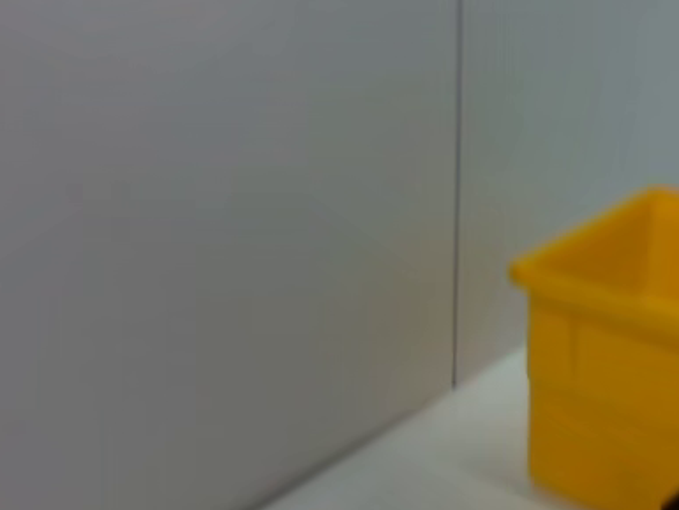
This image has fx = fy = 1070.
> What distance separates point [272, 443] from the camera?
about 20.6 inches
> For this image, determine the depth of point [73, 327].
about 16.8 inches
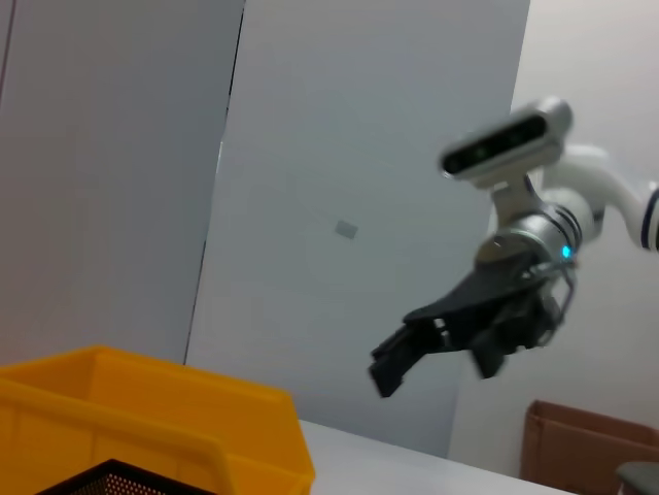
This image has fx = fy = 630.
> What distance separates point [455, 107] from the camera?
about 35.2 inches
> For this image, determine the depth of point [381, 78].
about 35.3 inches
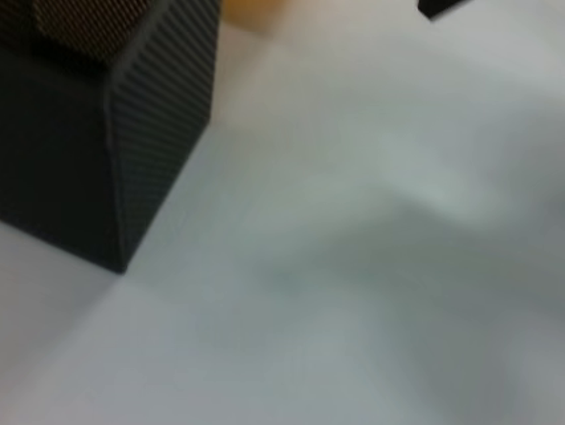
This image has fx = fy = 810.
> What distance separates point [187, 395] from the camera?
about 10.2 inches
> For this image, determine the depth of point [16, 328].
about 10.3 inches
